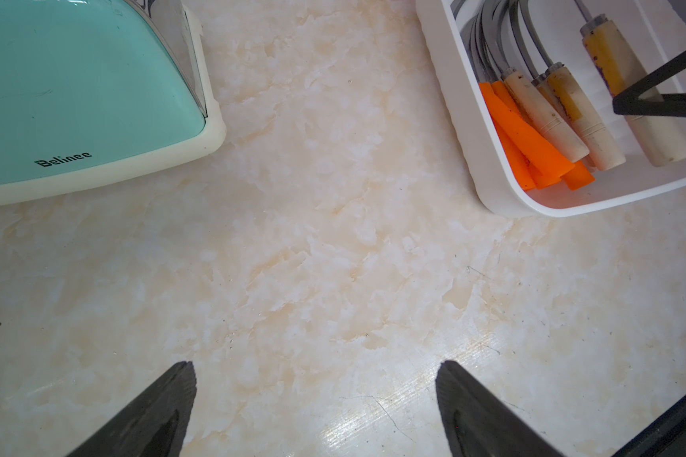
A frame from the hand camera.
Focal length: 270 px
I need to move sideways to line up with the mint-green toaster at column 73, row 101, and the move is 174 millimetres left.
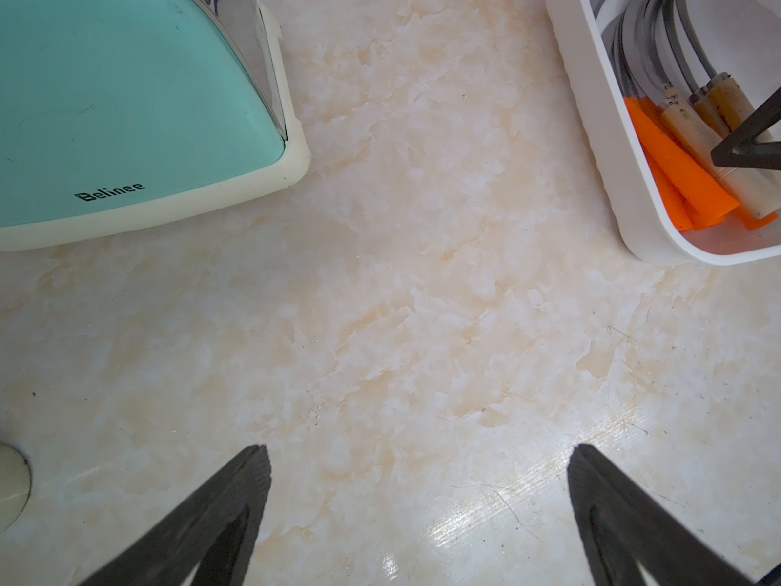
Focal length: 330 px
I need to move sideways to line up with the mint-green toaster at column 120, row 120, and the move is 173 millimetres left.
